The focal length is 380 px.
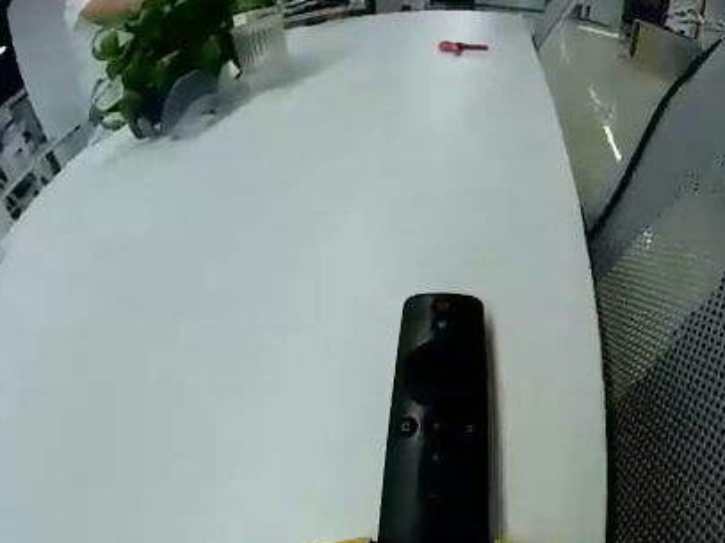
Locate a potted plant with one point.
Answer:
(177,38)

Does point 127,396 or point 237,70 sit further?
point 237,70

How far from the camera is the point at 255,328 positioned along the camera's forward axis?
20.5cm

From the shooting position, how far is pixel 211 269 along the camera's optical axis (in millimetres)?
250

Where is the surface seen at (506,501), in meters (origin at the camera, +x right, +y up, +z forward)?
(0.054, -0.088, 0.117)

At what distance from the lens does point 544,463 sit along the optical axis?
12.3 cm

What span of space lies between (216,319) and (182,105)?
1.347 ft

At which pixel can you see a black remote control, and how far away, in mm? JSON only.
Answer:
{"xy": [437, 451], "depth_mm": 112}

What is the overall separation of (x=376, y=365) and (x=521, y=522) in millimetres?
96

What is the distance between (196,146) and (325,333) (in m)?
0.372

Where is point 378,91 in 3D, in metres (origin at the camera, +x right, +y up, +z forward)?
(0.010, 0.227, 0.435)

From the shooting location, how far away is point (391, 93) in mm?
426

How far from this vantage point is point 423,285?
0.658ft

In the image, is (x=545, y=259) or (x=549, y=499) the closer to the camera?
(x=549, y=499)

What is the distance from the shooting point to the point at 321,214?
0.264 metres

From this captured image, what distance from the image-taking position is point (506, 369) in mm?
157

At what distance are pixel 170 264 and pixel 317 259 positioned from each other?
129 millimetres

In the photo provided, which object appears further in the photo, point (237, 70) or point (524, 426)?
point (237, 70)

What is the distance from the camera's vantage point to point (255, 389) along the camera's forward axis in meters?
0.177

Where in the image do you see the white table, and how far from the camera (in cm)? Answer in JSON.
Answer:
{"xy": [202, 394], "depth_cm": 18.2}
